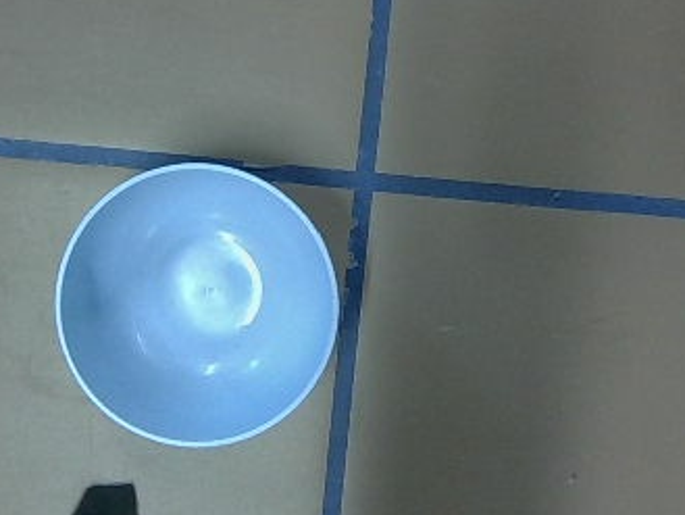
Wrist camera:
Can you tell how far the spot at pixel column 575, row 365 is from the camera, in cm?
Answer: It's 52.2 cm away.
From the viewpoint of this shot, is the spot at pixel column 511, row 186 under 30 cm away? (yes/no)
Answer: No
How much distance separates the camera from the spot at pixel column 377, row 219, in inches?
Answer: The spot at pixel column 377, row 219 sits about 20.2 in away.
